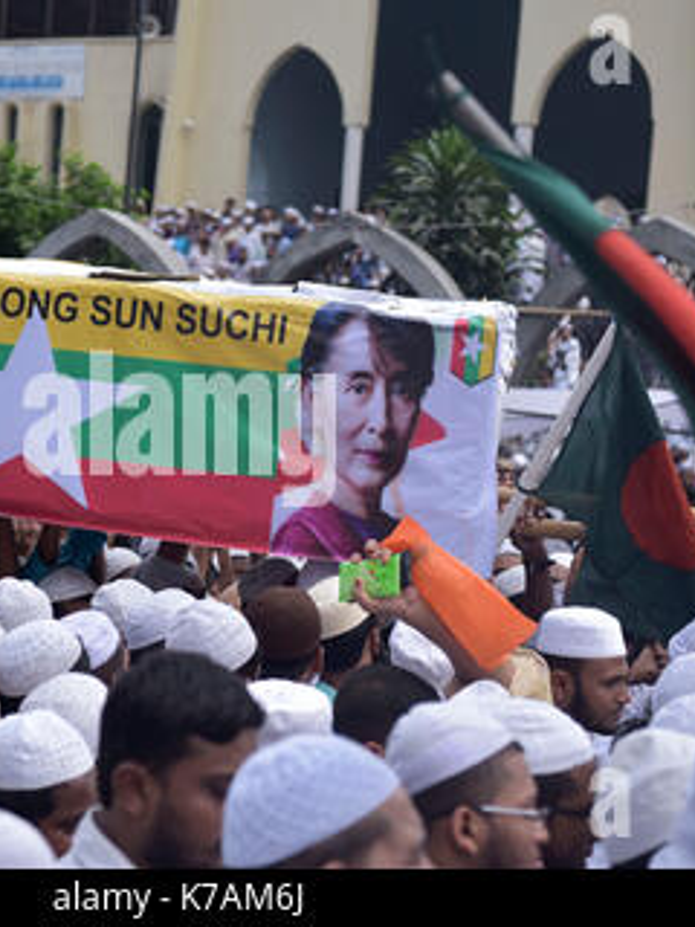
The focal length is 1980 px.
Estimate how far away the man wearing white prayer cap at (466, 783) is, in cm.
341.4
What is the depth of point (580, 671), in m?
5.79
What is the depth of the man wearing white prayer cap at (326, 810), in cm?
274.4
